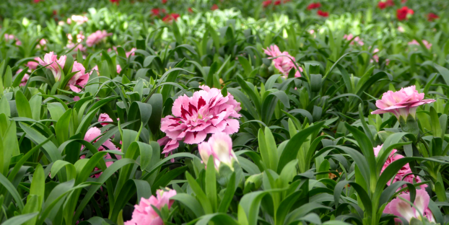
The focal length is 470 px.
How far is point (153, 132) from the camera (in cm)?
34.7
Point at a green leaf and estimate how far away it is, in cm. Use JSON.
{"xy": [296, 145], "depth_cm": 27.8}
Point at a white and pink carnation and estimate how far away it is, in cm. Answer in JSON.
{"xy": [200, 117], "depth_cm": 32.7}
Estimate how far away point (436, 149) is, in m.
0.33
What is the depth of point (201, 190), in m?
0.25
